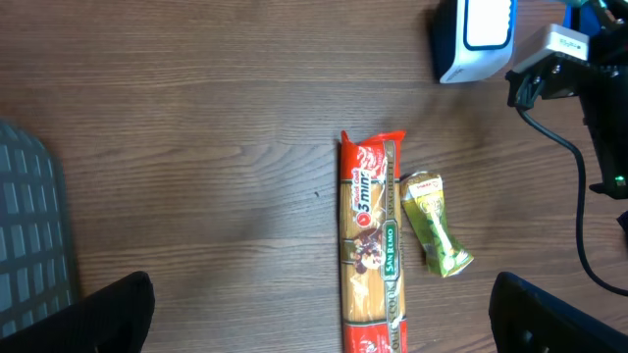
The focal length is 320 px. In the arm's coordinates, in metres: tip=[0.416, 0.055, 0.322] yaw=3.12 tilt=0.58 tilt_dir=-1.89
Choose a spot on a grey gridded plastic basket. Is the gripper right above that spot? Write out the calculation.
Grey gridded plastic basket: at (37, 263)
Spot straight below the gripper: (265, 226)
Gap right in the picture ≈ -0.206 m
Gap up in the picture ≈ -0.027 m
Picture right, in the arm's axes = (cos(yaw), sin(yaw)) = (cos(3.12), sin(3.12)) = (-1.000, 0.022)
Picture up, in the arm's axes = (-sin(yaw), cos(yaw)) = (-0.022, -1.000)
Move = gap right · picture right + gap up · picture up = -0.206 · (-1.000, 0.022) + (-0.027) · (-0.022, -1.000) = (0.207, 0.022) m
Goal = tip + move = (0.416, 0.055) + (0.207, 0.022) = (0.623, 0.077) m
Distance to move = √(0.207² + 0.022²) = 0.208 m
Lined up (within 0.02 m)? 0.208 ≥ 0.02, so no
